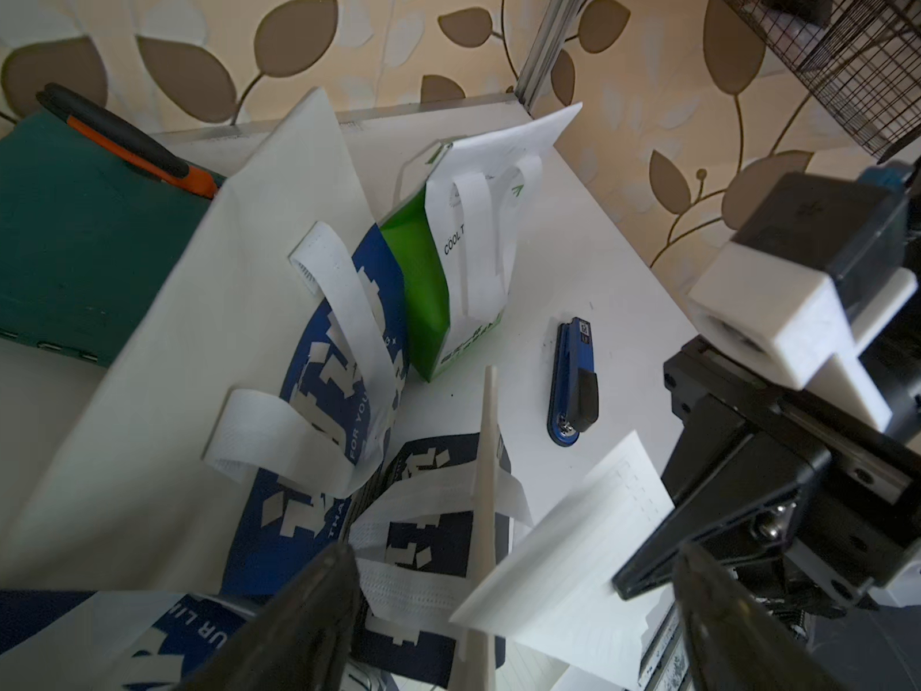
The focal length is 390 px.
What side-to-side motion aligns the claw with the blue stapler (cm)? Digits only. Positive means right. -> +6.4
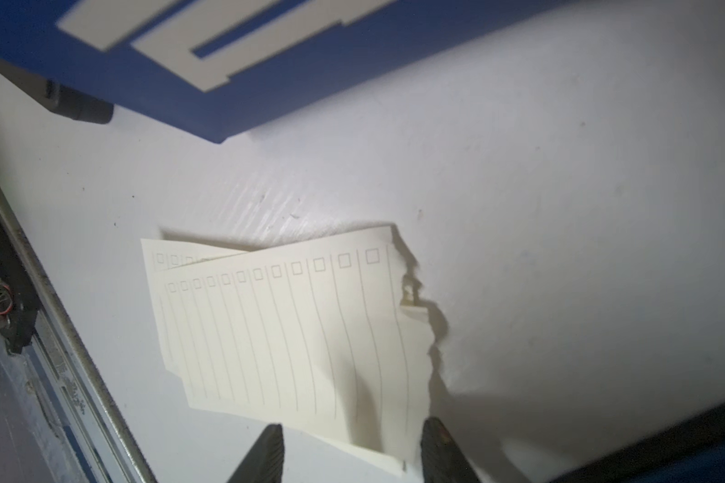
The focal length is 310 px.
What side-to-side motion aligns the claw with the thin white lined paper receipt (cm)? Digits only. Positive means right. -> -2.2
